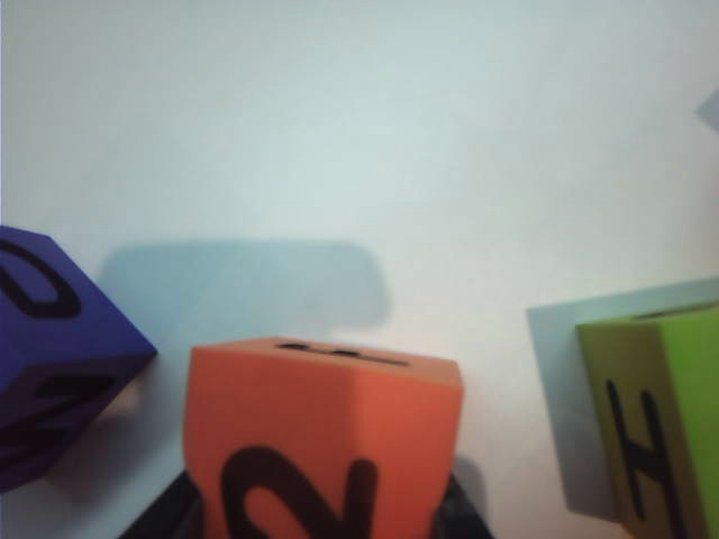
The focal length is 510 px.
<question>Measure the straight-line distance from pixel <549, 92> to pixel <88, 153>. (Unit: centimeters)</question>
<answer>roughly 13.7 cm</answer>
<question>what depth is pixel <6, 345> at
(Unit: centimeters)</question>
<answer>roughly 10.0 cm</answer>
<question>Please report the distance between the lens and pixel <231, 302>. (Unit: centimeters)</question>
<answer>roughly 14.6 cm</answer>
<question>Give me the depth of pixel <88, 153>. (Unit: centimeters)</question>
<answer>roughly 15.6 cm</answer>
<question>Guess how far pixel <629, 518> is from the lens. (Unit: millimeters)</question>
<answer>roughly 120 mm</answer>
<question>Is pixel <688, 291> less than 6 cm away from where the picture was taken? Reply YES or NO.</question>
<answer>NO</answer>
